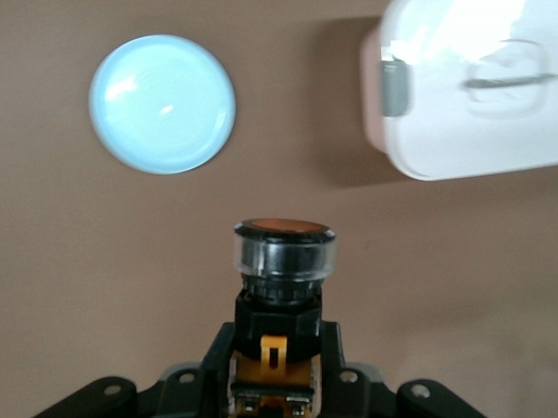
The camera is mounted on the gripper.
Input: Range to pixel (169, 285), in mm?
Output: 654 mm, roughly.
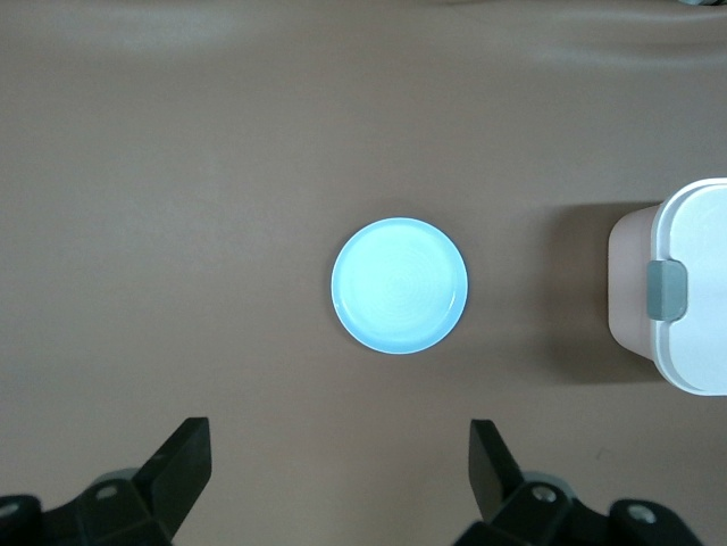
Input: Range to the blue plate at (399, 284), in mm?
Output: 613 mm, roughly.
